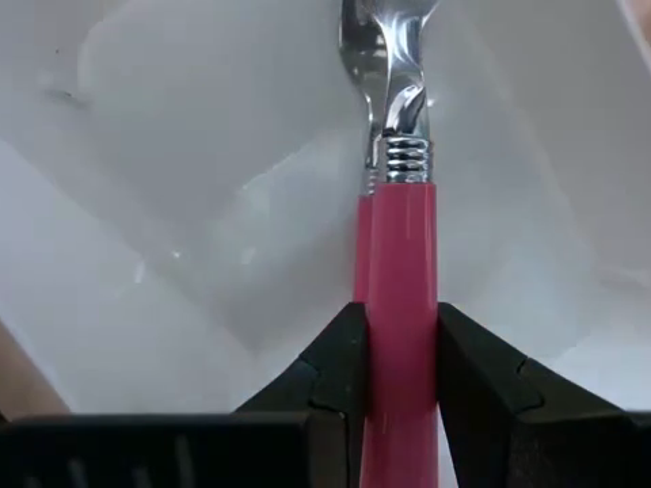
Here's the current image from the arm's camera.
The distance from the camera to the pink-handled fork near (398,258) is 9.2 cm.
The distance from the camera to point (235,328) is 15.2 cm.
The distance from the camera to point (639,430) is 3.3 cm.
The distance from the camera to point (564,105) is 15.7 cm.
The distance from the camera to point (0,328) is 14.7 cm.
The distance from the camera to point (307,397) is 6.1 cm.
